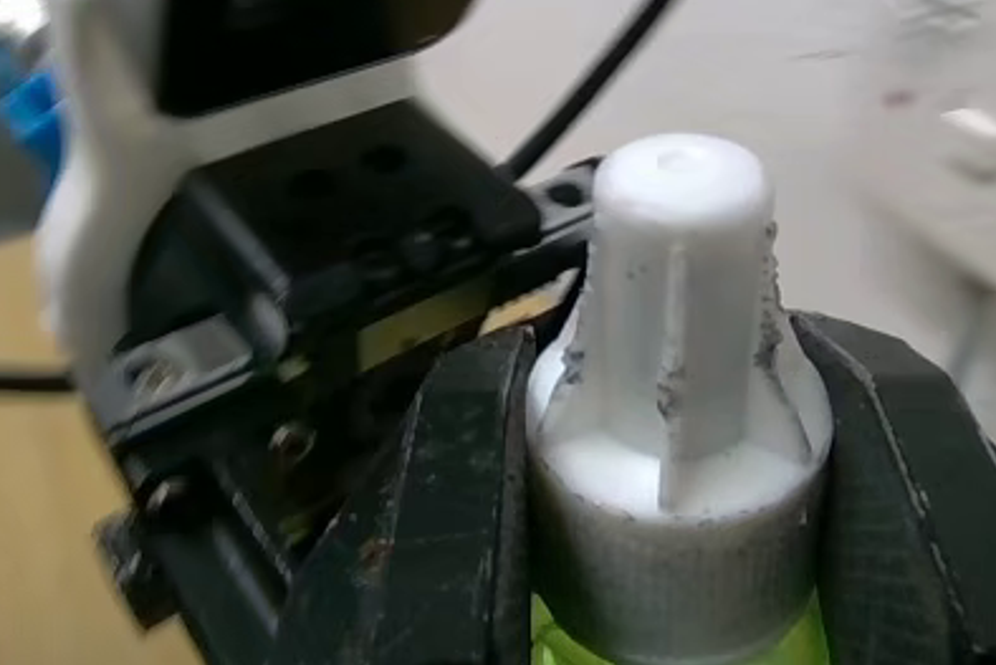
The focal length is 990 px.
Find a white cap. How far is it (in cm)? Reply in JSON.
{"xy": [681, 403], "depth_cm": 7.2}
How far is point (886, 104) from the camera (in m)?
0.242
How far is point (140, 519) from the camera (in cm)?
11.6
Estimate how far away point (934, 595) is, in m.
0.062
